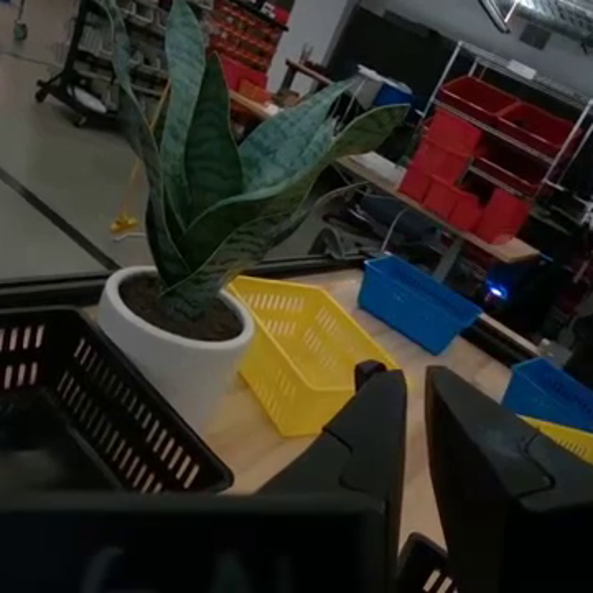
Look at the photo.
end-effector offset to the black basket located at (9, 409) (meters; use signs: + is right and up and forward) = -0.211, -0.100, 0.156
the yellow basket located at (312, 343) offset from gripper (L/R) (meters; use signs: + is right) = -0.070
fingertips to the white pot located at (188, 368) along approach axis (meters) = 0.172
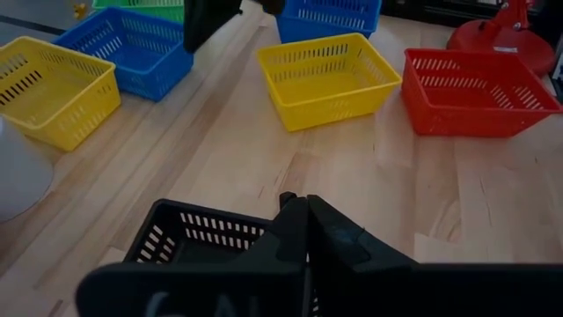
end-effector offset to the yellow basket located at (59, 92) (meters; count right and up and forward as positive) = -0.317, 0.012, 0.295
